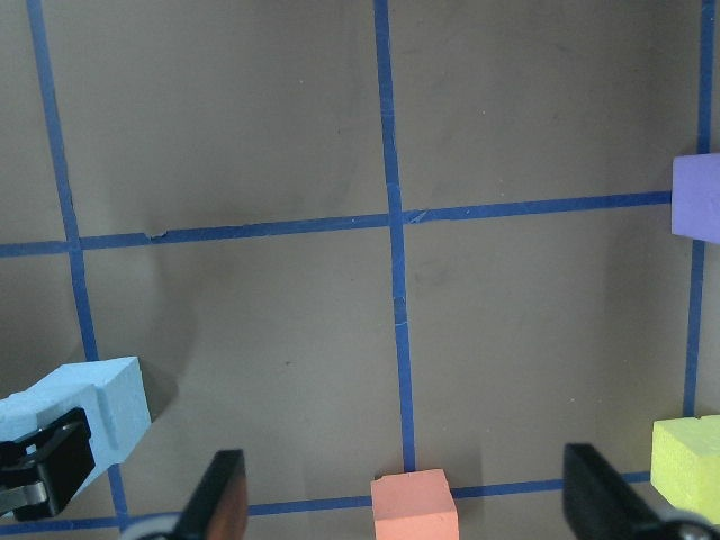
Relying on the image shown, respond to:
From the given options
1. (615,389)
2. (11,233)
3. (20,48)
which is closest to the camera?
(20,48)

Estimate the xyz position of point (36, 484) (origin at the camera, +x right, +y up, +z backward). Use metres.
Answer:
(-0.163, -0.108, -0.255)

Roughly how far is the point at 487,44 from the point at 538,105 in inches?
2.27

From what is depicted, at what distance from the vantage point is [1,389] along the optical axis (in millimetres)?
412

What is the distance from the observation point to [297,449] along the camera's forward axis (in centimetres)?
43.0

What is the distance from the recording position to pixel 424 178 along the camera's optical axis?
391mm

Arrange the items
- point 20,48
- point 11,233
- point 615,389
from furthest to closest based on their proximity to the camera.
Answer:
1. point 615,389
2. point 11,233
3. point 20,48

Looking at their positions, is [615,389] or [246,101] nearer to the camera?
[246,101]

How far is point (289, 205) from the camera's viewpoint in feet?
1.285

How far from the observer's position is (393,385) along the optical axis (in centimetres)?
42.2

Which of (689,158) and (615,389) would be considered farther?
(615,389)

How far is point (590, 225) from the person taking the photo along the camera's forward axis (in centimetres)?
40.2

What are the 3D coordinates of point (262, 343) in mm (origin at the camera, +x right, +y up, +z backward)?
(-82, -61, -411)

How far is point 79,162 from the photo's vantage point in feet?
1.247

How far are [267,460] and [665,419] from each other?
1.101ft

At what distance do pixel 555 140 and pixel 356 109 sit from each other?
0.150 m

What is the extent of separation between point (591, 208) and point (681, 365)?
0.509 feet

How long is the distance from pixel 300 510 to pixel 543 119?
0.372 m

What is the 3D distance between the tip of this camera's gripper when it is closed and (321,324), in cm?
25.5

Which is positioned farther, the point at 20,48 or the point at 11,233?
the point at 11,233

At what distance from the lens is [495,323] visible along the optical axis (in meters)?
0.415

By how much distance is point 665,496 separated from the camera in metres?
0.426

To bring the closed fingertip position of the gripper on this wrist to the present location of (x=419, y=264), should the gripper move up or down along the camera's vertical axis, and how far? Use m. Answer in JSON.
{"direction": "up", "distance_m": 0.061}

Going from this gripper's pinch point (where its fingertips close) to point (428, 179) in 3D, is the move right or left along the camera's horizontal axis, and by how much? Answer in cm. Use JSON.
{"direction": "right", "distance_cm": 3.5}

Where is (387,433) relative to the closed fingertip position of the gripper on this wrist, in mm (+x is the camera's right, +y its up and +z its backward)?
(6, -78, -271)

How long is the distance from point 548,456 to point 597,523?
0.345m

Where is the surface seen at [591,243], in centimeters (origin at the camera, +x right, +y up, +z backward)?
(17.5, 1.8, -40.5)
